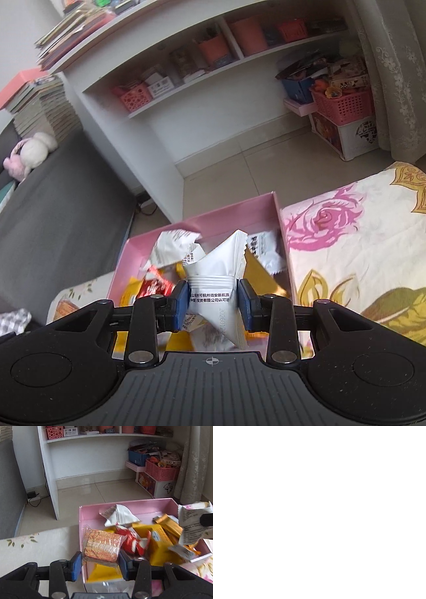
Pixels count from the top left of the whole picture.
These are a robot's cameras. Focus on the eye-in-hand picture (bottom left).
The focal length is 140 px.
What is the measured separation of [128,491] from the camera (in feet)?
3.65

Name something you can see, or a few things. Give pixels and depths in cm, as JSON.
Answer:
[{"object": "pouch", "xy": [194, 524], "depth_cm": 18.7}, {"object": "orange wafer packet", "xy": [103, 545], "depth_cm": 15.0}]

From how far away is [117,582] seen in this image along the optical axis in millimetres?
187

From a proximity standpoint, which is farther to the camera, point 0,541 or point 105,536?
point 0,541

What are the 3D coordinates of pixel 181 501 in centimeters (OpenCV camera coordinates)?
(52.2, -8.4, 88.7)

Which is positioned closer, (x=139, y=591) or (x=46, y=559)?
(x=139, y=591)

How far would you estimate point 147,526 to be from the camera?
0.28m

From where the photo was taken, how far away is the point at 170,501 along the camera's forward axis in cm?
36.3

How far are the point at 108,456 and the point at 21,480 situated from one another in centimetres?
71.6

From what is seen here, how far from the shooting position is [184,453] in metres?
0.74

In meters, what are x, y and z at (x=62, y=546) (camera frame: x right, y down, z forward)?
(-0.097, 0.074, 0.291)

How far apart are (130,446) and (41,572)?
47.53 inches

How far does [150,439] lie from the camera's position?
1.02 metres

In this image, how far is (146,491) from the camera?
1116 mm

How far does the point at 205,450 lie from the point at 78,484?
103.0 cm

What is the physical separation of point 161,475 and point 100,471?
522 millimetres

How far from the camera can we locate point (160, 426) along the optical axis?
3.115ft

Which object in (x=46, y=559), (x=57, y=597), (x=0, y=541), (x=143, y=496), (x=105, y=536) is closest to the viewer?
(x=57, y=597)
